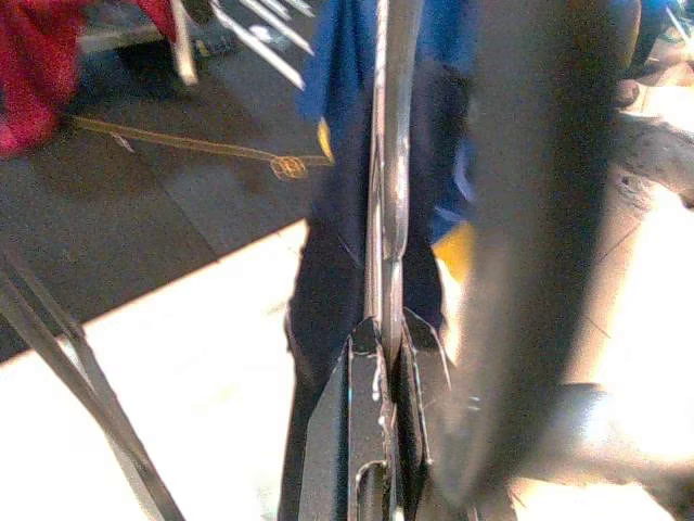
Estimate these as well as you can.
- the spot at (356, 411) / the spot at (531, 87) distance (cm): 6.2
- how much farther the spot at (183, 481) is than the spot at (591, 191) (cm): 71.6
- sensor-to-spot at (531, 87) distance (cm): 7.4
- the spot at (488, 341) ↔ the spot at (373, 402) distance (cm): 2.6
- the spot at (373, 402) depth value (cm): 7.6
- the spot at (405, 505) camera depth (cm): 6.8
